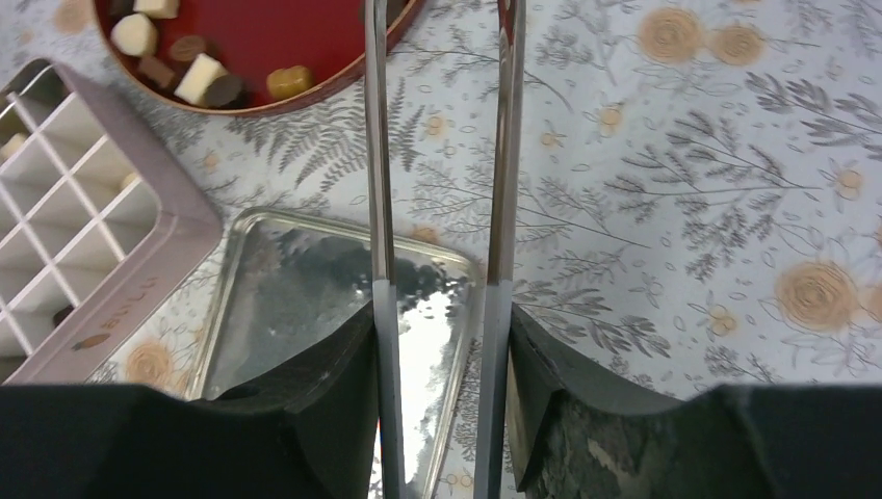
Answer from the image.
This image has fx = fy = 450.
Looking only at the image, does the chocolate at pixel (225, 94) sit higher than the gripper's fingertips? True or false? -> true
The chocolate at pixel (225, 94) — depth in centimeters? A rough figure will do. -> 32 cm
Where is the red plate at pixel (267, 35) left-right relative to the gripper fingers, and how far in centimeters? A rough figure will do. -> 14 cm to the left
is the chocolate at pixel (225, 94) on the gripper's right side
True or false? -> false
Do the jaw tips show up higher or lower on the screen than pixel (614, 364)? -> higher
